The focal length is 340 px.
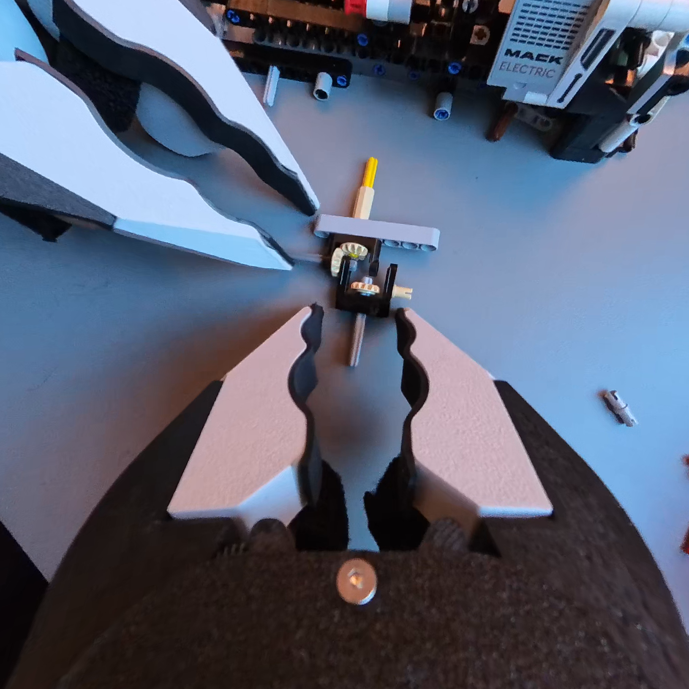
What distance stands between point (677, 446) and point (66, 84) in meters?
0.251

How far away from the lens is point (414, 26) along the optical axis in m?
0.131

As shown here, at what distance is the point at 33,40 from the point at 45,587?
0.211m

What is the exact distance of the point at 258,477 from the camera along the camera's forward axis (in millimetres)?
69

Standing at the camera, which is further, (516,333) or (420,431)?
(516,333)

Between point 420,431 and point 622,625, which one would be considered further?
point 420,431

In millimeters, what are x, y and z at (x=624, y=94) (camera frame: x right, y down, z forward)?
(100, -89, 116)

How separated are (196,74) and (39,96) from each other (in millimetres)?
43

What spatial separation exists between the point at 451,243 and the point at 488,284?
2.5 centimetres

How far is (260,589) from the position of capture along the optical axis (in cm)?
4.9

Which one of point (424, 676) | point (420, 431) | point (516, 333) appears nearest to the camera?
point (424, 676)

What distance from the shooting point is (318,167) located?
0.162 m

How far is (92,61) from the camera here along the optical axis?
0.371ft

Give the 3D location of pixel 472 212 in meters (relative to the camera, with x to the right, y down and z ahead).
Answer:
(0.060, -0.061, 0.154)

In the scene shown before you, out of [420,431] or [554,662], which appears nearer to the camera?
[554,662]

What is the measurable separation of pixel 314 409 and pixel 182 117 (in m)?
0.128

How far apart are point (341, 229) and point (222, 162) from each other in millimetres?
68

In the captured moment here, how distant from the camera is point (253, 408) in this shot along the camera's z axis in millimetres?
86

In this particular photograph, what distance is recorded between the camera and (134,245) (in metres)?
0.167

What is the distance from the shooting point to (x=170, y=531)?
0.061 meters

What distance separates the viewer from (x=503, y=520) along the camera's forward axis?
0.060m

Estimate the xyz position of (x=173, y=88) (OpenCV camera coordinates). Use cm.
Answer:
(-5.6, -8.5, 11.7)

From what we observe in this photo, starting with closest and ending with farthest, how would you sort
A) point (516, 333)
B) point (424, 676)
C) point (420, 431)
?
point (424, 676) < point (420, 431) < point (516, 333)
